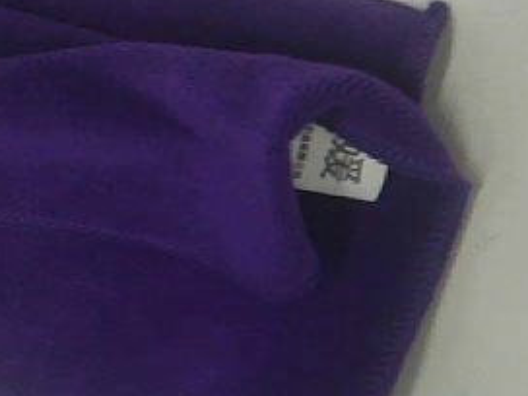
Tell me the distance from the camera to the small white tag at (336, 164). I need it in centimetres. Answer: 25
